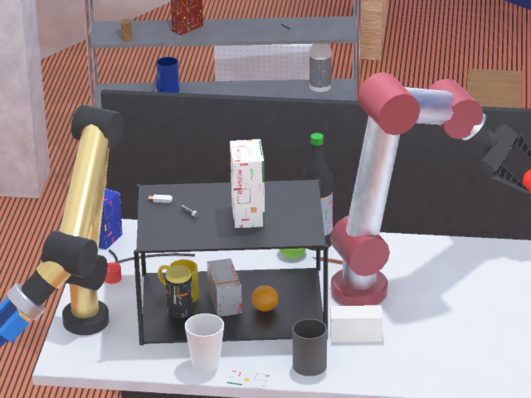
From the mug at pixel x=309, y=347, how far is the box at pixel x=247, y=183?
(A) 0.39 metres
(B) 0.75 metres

A

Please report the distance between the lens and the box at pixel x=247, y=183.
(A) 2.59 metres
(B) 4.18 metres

B

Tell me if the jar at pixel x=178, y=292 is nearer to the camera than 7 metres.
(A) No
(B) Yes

B

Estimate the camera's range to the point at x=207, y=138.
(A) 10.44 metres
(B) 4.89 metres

B

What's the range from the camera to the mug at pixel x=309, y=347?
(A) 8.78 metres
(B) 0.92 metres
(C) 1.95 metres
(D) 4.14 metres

D

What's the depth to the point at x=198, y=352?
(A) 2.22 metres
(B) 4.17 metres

B

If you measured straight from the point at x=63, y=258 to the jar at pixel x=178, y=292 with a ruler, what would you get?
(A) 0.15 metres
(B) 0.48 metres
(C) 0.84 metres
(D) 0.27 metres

B

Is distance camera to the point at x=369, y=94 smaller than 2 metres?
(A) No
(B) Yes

A

